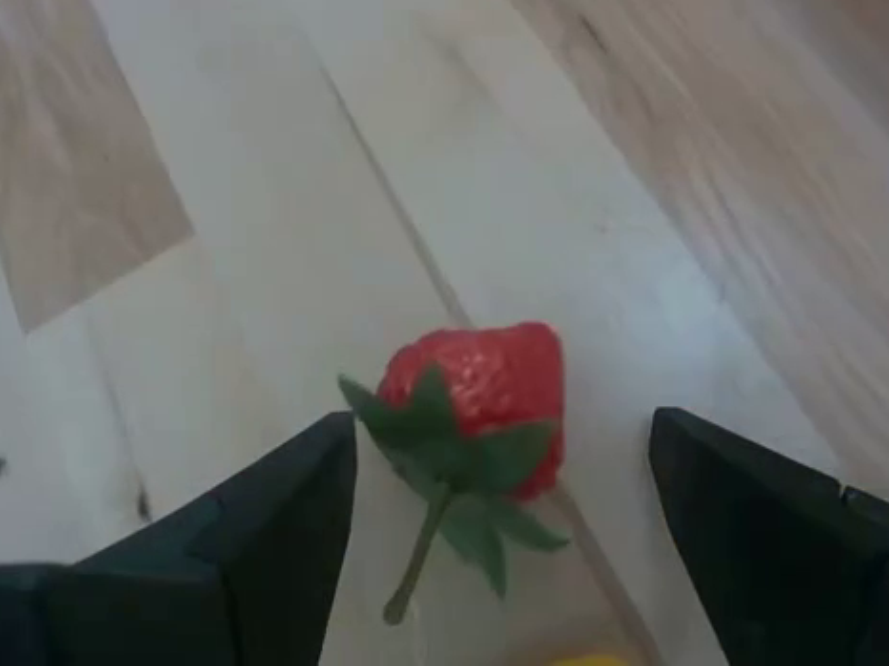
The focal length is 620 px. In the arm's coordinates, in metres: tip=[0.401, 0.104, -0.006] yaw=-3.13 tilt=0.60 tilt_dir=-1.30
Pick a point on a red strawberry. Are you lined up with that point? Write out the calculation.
Red strawberry: pixel (474, 409)
Spot straight below the gripper: (507, 432)
Gap right in the image ≈ -0.004 m
Gap up in the image ≈ 0.003 m
Image right, in the arm's axes = (cos(yaw), sin(yaw)) = (cos(-3.13), sin(-3.13)) = (-1.000, -0.012)
Image up, in the arm's axes = (-sin(yaw), cos(yaw)) = (0.012, -1.000)
Move = gap right * image right + gap up * image up = -0.004 * (-1.000, -0.012) + 0.003 * (0.012, -1.000) = (0.004, -0.003) m
New position = tip + move = (0.401, 0.104) + (0.004, -0.003) = (0.405, 0.101) m
Length of the move = sqrt(0.004^2 + (-0.003)^2) = 0.005 m
Lined up (within 0.02 m)? 0.005 < 0.02, so yes
